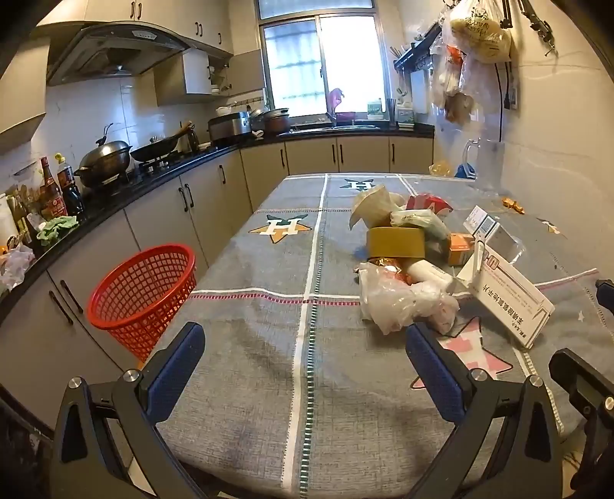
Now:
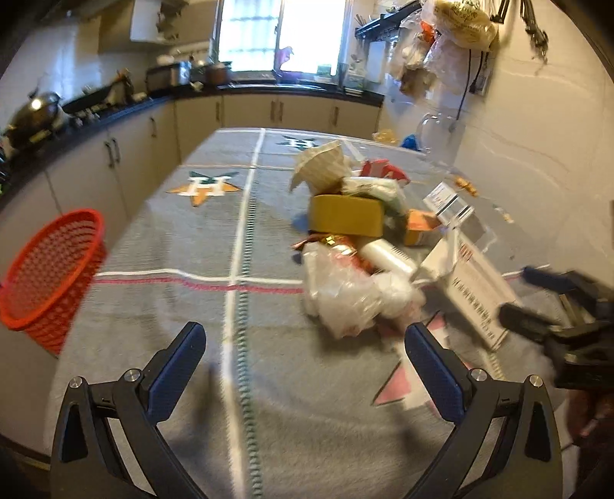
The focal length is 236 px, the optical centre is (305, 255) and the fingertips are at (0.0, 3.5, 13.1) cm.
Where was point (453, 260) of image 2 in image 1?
[477, 267]
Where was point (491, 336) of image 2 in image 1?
[522, 335]
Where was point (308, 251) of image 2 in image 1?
[361, 269]
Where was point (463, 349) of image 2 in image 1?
[496, 348]
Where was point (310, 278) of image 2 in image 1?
[363, 289]
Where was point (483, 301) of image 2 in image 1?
[512, 304]
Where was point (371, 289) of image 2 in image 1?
[408, 294]
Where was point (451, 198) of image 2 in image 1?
[483, 218]
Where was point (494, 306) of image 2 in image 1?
[523, 308]
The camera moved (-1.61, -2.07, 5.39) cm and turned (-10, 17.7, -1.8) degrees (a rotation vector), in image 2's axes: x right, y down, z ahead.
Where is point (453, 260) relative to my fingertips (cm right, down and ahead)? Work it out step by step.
In image 1: (477, 267)
Lens distortion: too large to triangulate
Estimated depth ≈ 14.5 cm
Right of the camera ≈ 10.6 cm
Down from the camera ≈ 0.4 cm
Offset = (right, down, depth) − fingertips = (10.6, 0.4, 14.5) − (0.0, 3.5, 13.1) = (10.6, -3.1, 1.4) cm
Is that point where the fingertips would close? no
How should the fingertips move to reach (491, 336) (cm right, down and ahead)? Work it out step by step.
In image 1: (522, 335)
Lens distortion: too large to triangulate
Estimated depth ≈ 15.0 cm
Right of the camera ≈ 16.2 cm
Down from the camera ≈ 7.1 cm
Offset = (right, down, depth) − fingertips = (16.2, 7.1, 15.0) − (0.0, 3.5, 13.1) = (16.2, 3.6, 1.9) cm
Is that point where the fingertips would close? no
